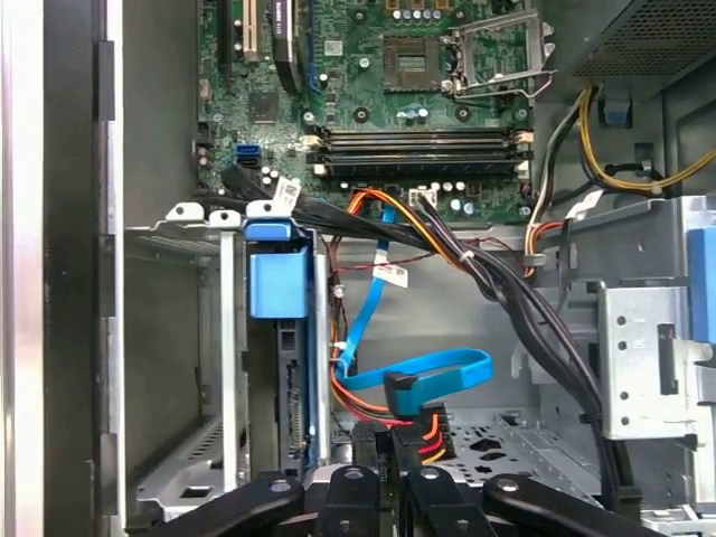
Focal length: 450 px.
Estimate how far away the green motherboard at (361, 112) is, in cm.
33.1
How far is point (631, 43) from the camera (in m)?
0.259
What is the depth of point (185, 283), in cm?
30.3
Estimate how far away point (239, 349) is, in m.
0.187
